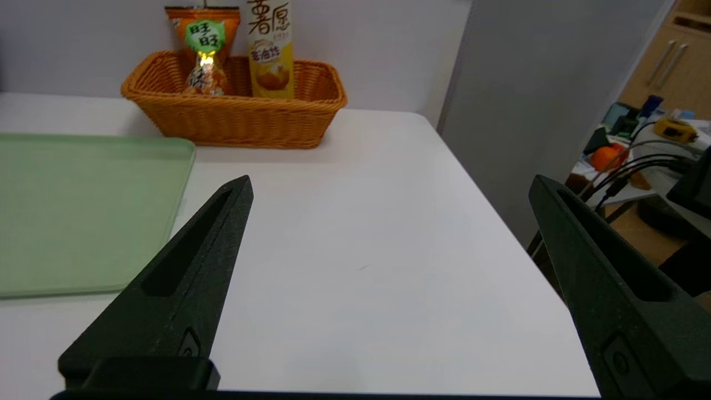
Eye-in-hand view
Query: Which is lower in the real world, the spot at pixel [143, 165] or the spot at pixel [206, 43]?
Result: the spot at pixel [143, 165]
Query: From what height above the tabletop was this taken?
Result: 27.7 cm
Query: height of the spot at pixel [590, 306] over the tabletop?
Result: 21.4 cm
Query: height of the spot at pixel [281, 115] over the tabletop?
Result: 6.4 cm
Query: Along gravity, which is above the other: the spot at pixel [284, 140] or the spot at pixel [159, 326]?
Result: the spot at pixel [159, 326]
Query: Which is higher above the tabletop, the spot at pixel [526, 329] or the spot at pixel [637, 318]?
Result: the spot at pixel [637, 318]
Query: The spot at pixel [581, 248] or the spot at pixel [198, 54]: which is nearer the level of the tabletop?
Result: the spot at pixel [198, 54]
